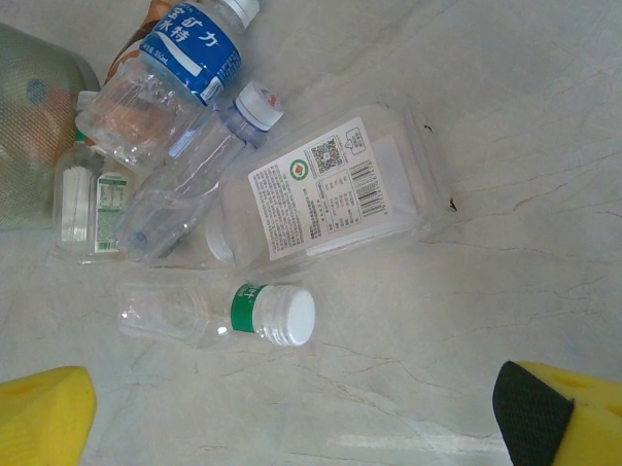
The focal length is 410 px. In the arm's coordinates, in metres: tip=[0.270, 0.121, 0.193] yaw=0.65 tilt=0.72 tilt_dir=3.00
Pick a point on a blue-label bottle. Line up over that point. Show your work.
Blue-label bottle: pixel (174, 72)
Where the gripper would land: (449, 294)
Offset right in the image ≈ -0.166 m
Offset up in the image ≈ 0.152 m
Image right, in the arm's axes = (cos(yaw), sin(yaw)) = (cos(0.65), sin(0.65)) = (0.796, 0.605)
Image up, in the arm's axes = (-sin(yaw), cos(yaw)) = (-0.605, 0.796)
Move = offset right × image right + offset up × image up = -0.166 × (0.796, 0.605) + 0.152 × (-0.605, 0.796) = (-0.224, 0.021) m
Target = tip + move = (0.270, 0.121) + (-0.224, 0.021) = (0.046, 0.142) m
Length of the move = √((-0.224)² + 0.021²) = 0.225 m
Lined up already (within 0.02 m)? 0.225 ≥ 0.02, so no
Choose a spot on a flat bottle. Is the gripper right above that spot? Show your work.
Flat bottle: pixel (323, 190)
Where the gripper would land: (449, 294)
Offset right in the image ≈ -0.059 m
Offset up in the image ≈ 0.063 m
Image right, in the arm's axes = (cos(yaw), sin(yaw)) = (cos(0.65), sin(0.65)) = (0.796, 0.605)
Image up, in the arm's axes = (-sin(yaw), cos(yaw)) = (-0.605, 0.796)
Move = offset right × image right + offset up × image up = -0.059 × (0.796, 0.605) + 0.063 × (-0.605, 0.796) = (-0.085, 0.014) m
Target = tip + move = (0.270, 0.121) + (-0.085, 0.014) = (0.185, 0.135) m
Length of the move = √((-0.085)² + 0.014²) = 0.086 m
Lined up (within 0.02 m)? 0.086 ≥ 0.02, so no
